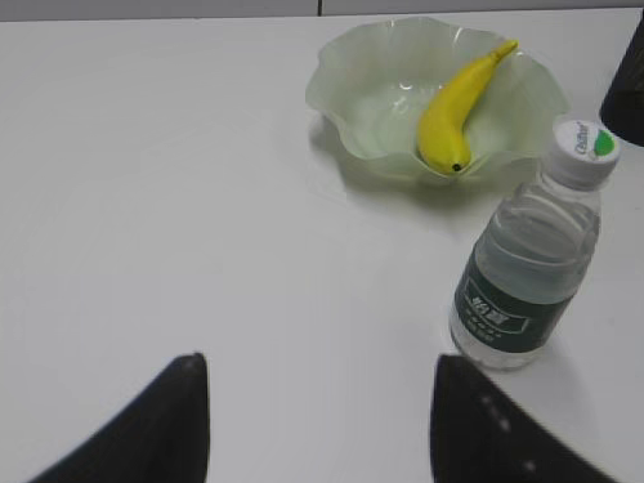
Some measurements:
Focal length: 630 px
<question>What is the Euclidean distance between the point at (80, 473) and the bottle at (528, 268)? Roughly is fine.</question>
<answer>30 centimetres</answer>
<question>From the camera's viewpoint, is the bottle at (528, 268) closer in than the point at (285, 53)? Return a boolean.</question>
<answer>true</answer>
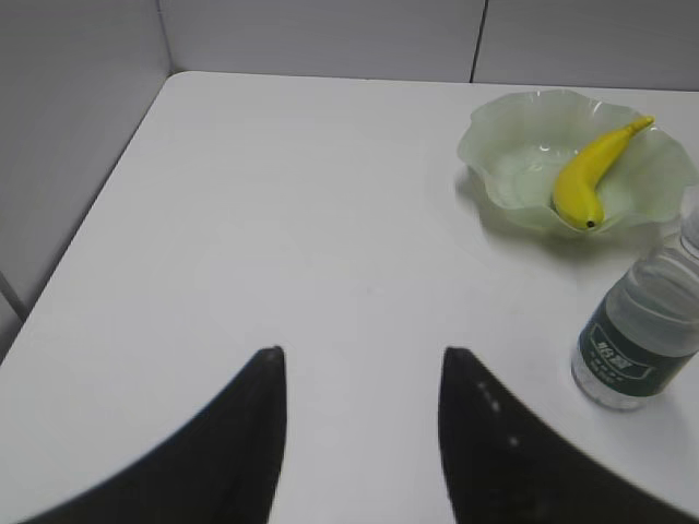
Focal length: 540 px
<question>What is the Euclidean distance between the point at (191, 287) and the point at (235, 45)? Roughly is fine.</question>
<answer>37 centimetres</answer>
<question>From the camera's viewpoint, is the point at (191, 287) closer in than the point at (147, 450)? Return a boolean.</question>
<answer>false</answer>
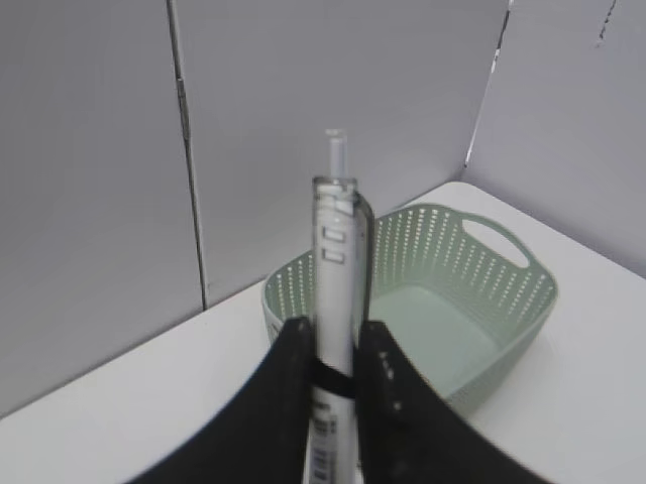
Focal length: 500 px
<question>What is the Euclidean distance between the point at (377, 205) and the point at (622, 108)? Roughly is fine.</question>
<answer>26 centimetres</answer>
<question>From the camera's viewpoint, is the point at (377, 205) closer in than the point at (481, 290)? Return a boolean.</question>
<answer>false</answer>
